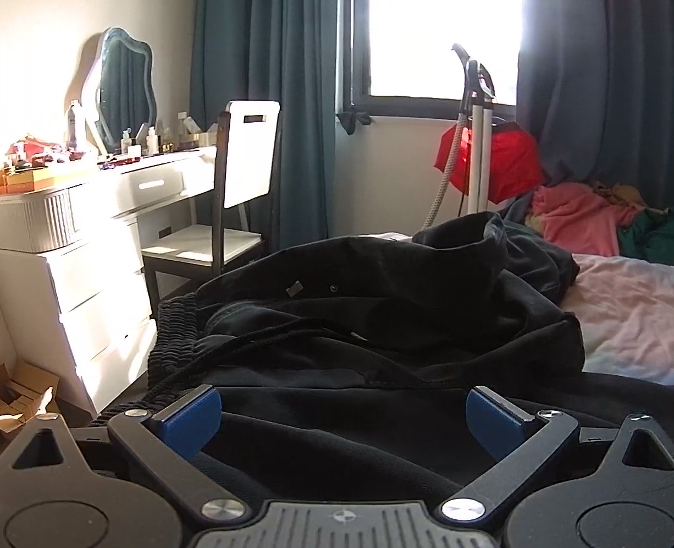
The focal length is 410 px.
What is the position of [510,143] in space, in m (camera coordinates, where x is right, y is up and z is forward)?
(0.610, 0.465, 1.327)

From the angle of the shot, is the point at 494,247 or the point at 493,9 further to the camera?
the point at 493,9

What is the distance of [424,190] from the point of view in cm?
184.8

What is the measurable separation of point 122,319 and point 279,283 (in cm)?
98.2

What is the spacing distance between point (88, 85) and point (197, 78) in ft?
2.29

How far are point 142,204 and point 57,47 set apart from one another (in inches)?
30.73

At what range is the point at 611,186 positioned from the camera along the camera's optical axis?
142.1 cm

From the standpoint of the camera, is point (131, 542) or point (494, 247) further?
point (494, 247)

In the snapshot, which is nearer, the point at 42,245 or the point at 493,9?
the point at 42,245

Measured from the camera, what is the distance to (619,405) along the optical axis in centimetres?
30.3

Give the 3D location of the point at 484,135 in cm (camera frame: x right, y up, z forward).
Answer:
(49.4, 47.1, 128.8)

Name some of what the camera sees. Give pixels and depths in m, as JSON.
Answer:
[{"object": "elastic waistband", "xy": [173, 338], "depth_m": 0.465}, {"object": "white dresser", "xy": [83, 250], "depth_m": 1.070}]

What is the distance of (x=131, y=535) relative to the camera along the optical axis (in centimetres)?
4.8

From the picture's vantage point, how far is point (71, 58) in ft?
4.00

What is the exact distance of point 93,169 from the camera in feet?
3.56

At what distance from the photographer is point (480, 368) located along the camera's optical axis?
0.34m

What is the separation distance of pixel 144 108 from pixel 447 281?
1.75m

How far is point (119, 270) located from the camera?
48.27 inches
